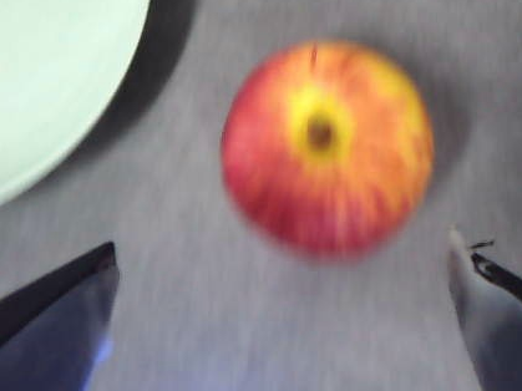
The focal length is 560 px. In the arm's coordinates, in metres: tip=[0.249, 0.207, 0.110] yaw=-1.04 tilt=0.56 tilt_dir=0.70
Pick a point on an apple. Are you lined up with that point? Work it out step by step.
Apple: pixel (325, 146)
Going straight down, the gripper lands at: (302, 256)
Error right in the picture ≈ 0.007 m
Error up in the picture ≈ 0.035 m
Picture right, in the arm's axes = (cos(yaw), sin(yaw)) = (cos(-1.04), sin(-1.04)) = (0.506, -0.862)
Picture up, in the arm's axes = (-sin(yaw), cos(yaw)) = (0.862, 0.506)
Move = error right × picture right + error up × picture up = 0.007 × (0.506, -0.862) + 0.035 × (0.862, 0.506) = (0.034, 0.012) m
New position = tip + move = (0.249, 0.207) + (0.034, 0.012) = (0.283, 0.219) m
Distance to move = √(0.034² + 0.012²) = 0.036 m
Lined up (within 0.02 m)? 0.036 ≥ 0.02, so no
